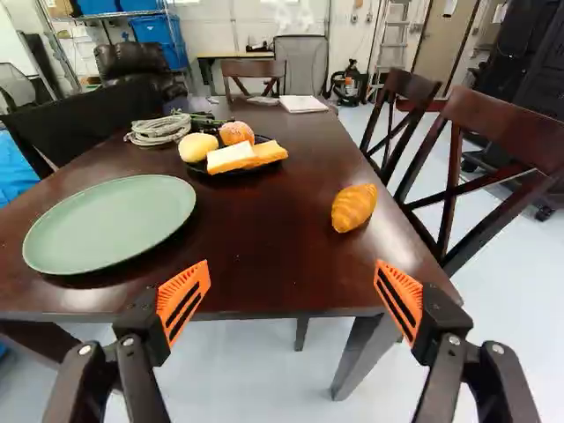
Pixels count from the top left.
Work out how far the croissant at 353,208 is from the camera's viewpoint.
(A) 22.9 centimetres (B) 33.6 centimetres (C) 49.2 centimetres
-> B
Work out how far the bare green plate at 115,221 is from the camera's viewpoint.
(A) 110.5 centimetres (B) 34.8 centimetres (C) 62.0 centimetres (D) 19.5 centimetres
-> B
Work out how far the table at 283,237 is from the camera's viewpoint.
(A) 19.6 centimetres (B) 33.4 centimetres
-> B
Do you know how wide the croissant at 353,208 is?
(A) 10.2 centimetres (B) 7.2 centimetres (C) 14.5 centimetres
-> B
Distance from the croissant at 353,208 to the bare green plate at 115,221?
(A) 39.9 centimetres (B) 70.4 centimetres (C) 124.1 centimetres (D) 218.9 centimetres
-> A
